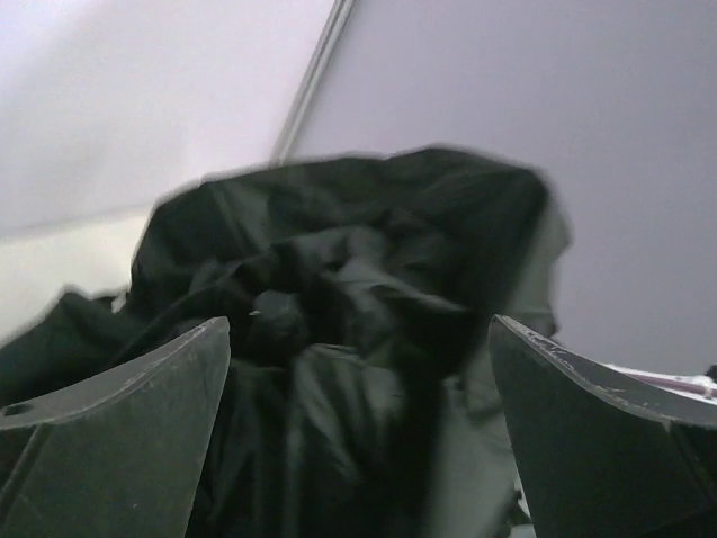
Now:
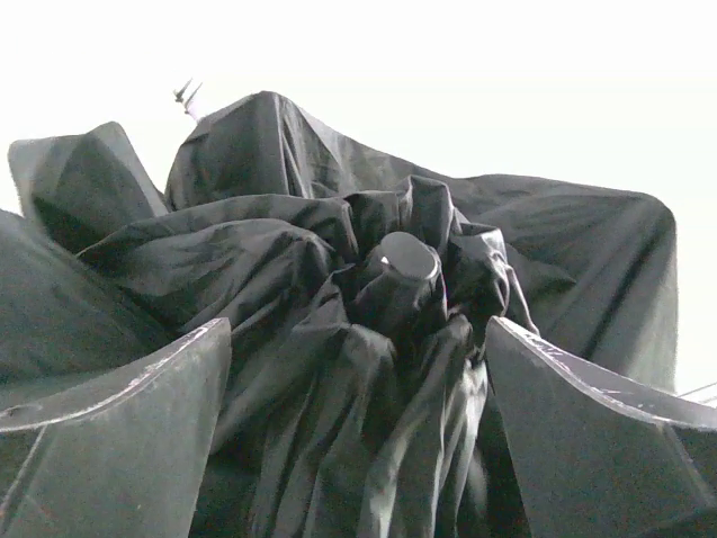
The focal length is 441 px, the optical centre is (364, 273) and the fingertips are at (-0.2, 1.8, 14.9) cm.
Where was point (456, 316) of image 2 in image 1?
[312, 340]
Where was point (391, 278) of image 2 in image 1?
[263, 323]
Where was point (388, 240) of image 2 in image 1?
[260, 297]
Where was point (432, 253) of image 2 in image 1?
[291, 299]
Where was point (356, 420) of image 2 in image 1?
[251, 425]
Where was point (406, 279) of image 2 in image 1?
[273, 322]
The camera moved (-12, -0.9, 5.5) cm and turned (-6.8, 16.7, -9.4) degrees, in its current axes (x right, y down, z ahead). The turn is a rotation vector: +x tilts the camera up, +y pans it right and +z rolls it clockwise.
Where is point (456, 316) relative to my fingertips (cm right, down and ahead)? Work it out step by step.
In image 1: (312, 340)
Lens distortion: small
Without the rotation = (312, 340) rotated by (6.8, -16.7, 9.4) degrees = (168, 269)
Shift in x = 168 - 456 = -288 px
Pixels from centre = 168 - 364 = -196 px
Depth = (focal length · move right - pixels from centre · move ahead) / shift = (441 · (-12) - (-196) · 5.5) / (-288) = (-5292 - (-1078)) / (-288) = -4214 / (-288) = 14.6 cm
Right of the camera = (x - centre x) · depth / focal length = (456 - 364) · 14.6 / 441 = 3.0 cm
Down from the camera = (y - centre y) · depth / focal length = (316 - 273) · 14.6 / 441 = 1.4 cm
From the fingertips = (right, down, depth) - fingertips = (3.0, 1.4, 14.6) - (-0.2, 1.8, 14.9) = (3.2, -0.4, -0.3) cm
If I closed now, would that point be between the fingertips? maybe
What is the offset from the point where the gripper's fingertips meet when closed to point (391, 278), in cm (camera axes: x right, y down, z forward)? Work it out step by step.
In image 1: (263, 323)
Lens distortion: small
Without the rotation = (263, 323) rotated by (6.8, -16.7, 9.4) degrees = (111, 243)
Shift in x = 111 - 391 = -280 px
Pixels from centre = 111 - 364 = -253 px
Depth = (focal length · move right - pixels from centre · move ahead) / shift = (441 · (-12) - (-253) · 5.5) / (-280) = (-5292 - (-1391.5)) / (-280) = -3900.5 / (-280) = 13.9 cm
Right of the camera = (x - centre x) · depth / focal length = (391 - 364) · 13.9 / 441 = 0.9 cm
Down from the camera = (y - centre y) · depth / focal length = (278 - 273) · 13.9 / 441 = 0.2 cm
From the fingertips = (right, down, depth) - fingertips = (0.9, 0.2, 13.9) - (-0.2, 1.8, 14.9) = (1.1, -1.6, -1.0) cm
If I closed now, would that point be between the fingertips? no
